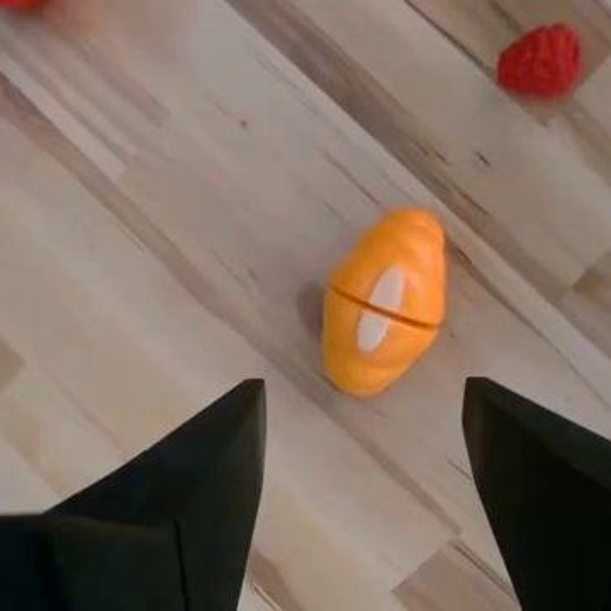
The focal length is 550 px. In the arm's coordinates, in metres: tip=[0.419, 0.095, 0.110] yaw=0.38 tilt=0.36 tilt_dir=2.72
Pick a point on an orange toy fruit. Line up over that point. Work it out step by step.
Orange toy fruit: pixel (386, 304)
Where the gripper would land: (413, 335)
Gap right in the picture ≈ -0.009 m
Gap up in the picture ≈ 0.011 m
Picture right, in the arm's axes = (cos(yaw), sin(yaw)) = (cos(0.38), sin(0.38)) = (0.929, 0.371)
Picture up, in the arm's axes = (-sin(yaw), cos(yaw)) = (-0.371, 0.929)
Move = gap right × picture right + gap up × picture up = -0.009 × (0.929, 0.371) + 0.011 × (-0.371, 0.929) = (-0.012, 0.007) m
New position = tip + move = (0.419, 0.095) + (-0.012, 0.007) = (0.407, 0.102) m
Length of the move = √((-0.012)² + 0.007²) = 0.014 m
Already lined up (within 0.02 m)? 0.014 < 0.02, so yes
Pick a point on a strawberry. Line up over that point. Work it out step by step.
Strawberry: pixel (538, 61)
Where the gripper would land: (413, 335)
Gap right in the picture ≈ 0.039 m
Gap up in the picture ≈ 0.092 m
Picture right, in the arm's axes = (cos(yaw), sin(yaw)) = (cos(0.38), sin(0.38)) = (0.929, 0.371)
Picture up, in the arm's axes = (-sin(yaw), cos(yaw)) = (-0.371, 0.929)
Move = gap right × picture right + gap up × picture up = 0.039 × (0.929, 0.371) + 0.092 × (-0.371, 0.929) = (0.002, 0.100) m
New position = tip + move = (0.419, 0.095) + (0.002, 0.100) = (0.421, 0.195) m
Length of the move = √(0.002² + 0.100²) = 0.100 m
Already lined up (within 0.02 m)? 0.100 ≥ 0.02, so no
